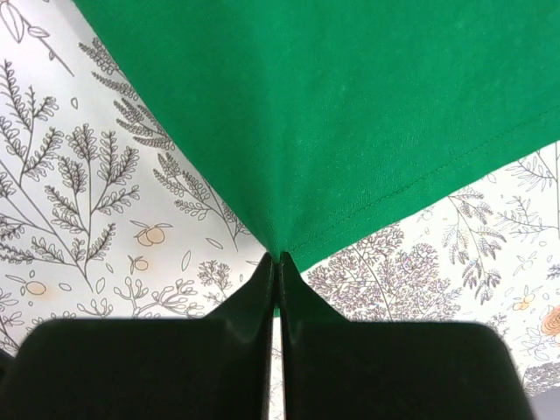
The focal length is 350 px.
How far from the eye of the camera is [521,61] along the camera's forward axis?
0.506ft

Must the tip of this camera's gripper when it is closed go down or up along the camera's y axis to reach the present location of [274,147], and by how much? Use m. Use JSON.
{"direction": "up", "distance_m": 0.050}

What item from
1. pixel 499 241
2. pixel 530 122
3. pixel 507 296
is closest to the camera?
pixel 530 122

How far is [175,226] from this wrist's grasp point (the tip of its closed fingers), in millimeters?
57

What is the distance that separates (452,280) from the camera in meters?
0.23

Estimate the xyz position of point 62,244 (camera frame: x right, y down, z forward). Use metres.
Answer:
(-0.106, 0.015, 0.166)

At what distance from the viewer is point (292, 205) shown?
17.6cm

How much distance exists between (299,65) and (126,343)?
135 millimetres

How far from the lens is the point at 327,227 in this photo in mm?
185

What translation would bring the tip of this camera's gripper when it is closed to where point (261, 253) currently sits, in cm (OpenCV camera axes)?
(-0.9, 0.2, 4.0)

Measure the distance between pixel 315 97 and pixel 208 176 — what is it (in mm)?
60

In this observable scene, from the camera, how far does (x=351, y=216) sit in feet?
0.60

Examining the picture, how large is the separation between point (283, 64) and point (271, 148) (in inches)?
1.43

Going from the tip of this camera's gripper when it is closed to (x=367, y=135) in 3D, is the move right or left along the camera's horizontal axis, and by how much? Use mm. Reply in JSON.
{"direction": "right", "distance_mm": 43}

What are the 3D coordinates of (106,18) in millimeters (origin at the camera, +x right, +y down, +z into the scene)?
(-63, -70, 122)

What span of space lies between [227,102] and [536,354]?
0.33 metres

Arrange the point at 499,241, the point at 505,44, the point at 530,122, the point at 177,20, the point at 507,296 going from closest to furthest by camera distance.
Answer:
1. the point at 177,20
2. the point at 505,44
3. the point at 530,122
4. the point at 499,241
5. the point at 507,296

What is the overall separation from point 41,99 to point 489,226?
238 millimetres

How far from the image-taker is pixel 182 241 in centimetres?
17.6

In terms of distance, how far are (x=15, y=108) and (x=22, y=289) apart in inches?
3.76

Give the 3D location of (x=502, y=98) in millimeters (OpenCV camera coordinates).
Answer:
(107, -55, 163)

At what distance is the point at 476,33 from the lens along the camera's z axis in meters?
0.14

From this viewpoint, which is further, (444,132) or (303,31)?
(444,132)

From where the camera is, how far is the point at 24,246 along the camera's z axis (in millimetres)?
163

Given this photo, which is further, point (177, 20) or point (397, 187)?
point (397, 187)

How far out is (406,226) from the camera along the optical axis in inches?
7.72

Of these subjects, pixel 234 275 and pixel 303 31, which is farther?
pixel 234 275
